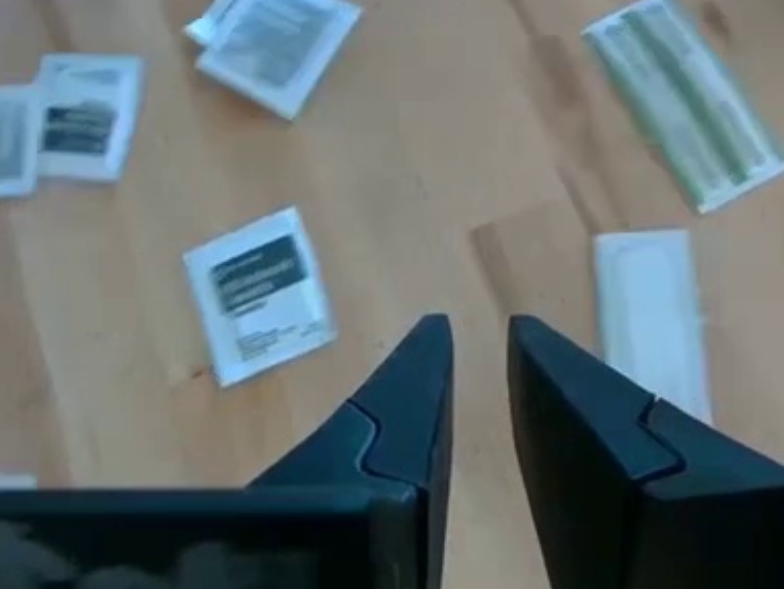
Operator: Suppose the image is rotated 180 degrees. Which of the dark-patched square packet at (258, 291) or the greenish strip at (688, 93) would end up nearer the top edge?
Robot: The dark-patched square packet.
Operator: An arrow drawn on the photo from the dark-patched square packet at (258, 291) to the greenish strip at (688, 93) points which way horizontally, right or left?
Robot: Right.
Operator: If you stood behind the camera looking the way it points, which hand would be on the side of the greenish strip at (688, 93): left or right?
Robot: Right.
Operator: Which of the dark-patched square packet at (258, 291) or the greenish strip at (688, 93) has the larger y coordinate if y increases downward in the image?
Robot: The dark-patched square packet.
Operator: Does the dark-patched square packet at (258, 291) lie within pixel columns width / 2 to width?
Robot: No.
